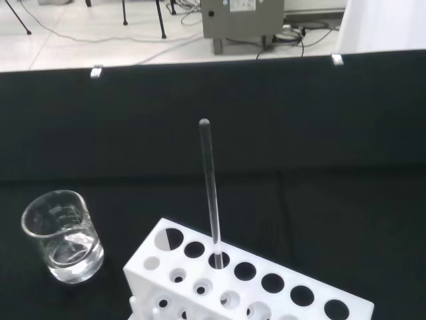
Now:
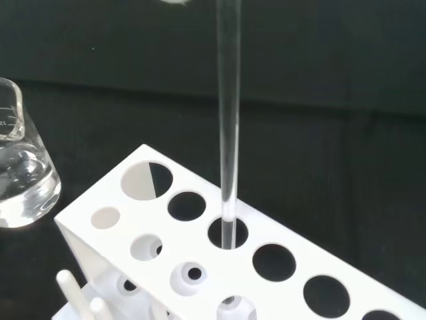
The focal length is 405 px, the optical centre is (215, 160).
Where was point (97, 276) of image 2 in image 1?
[143, 301]
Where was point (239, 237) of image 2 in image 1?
[225, 261]
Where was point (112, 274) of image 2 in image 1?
[151, 299]
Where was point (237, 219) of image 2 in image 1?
[222, 252]
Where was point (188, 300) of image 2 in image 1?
[205, 297]
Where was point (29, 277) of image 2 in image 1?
[97, 311]
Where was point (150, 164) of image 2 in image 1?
[167, 229]
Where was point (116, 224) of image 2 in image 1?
[159, 266]
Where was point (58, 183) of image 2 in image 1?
[102, 250]
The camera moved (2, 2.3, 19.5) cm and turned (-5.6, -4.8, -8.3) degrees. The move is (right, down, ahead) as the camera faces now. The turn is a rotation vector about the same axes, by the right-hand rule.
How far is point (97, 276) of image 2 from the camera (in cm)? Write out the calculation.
Match in image 1: (143, 301)
Lens distortion: small
Corrected for the turn = (143, 301) rotated by (5.6, 4.8, 8.3) degrees = (163, 248)
Disparity in x = 163 - 97 = 66 px
Pixels from centre = 163 - 215 = -52 px
Depth = (focal length * move right - pixels from centre * move ahead) / disparity = (405 * 2 - (-52) * 19.5) / 66 = (810 - (-1014)) / 66 = 1824 / 66 = 27.6 cm
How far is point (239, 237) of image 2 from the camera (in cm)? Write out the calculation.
Match in image 1: (225, 261)
Lens distortion: small
Corrected for the turn = (225, 261) rotated by (5.6, 4.8, 8.3) degrees = (247, 223)
Disparity in y = 223 - 237 = -14 px
Pixels from centre = 223 - 160 = 63 px
Depth = (focal length * move down - pixels from centre * move ahead) / disparity = (405 * 2.3 - 63 * 19.5) / (-14) = (931.5 - 1228.5) / (-14) = -297 / (-14) = 21.2 cm
